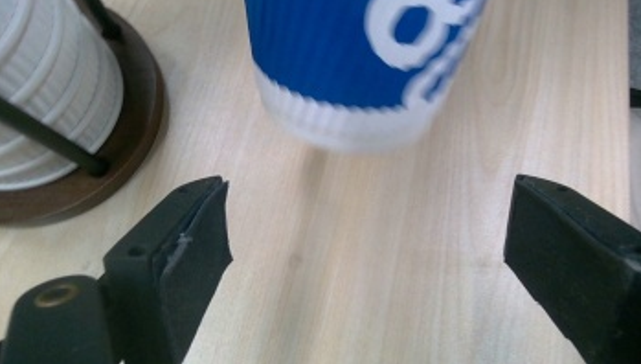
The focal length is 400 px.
How far from the camera would you say the spot at <173, 267> is?
The spot at <173, 267> has a depth from the camera of 7.2 centimetres.
What's the distance to the spot at <85, 230> from the camera position?
By my estimate, the spot at <85, 230> is 16.9 centimetres from the camera.
Estimate the distance from the camera to the spot at <177, 74>.
The distance from the camera to the spot at <177, 74> comes out to 19.2 centimetres.
Which of these is closer to the viewer: the spot at <449, 144> or the spot at <206, 339>?
Of the spot at <206, 339> and the spot at <449, 144>, the one nearer the lens is the spot at <206, 339>.
So how far away from us is the spot at <469, 313> in this picture?
The spot at <469, 313> sits 17.0 centimetres from the camera.
Based on this photo, what's the distance between the spot at <449, 144> and the spot at <173, 267>?
A string stretched from the spot at <449, 144> to the spot at <173, 267> would measure 15.2 centimetres.
What's the camera's distance to the spot at <11, 217>?
The spot at <11, 217> has a depth from the camera of 15.8 centimetres.
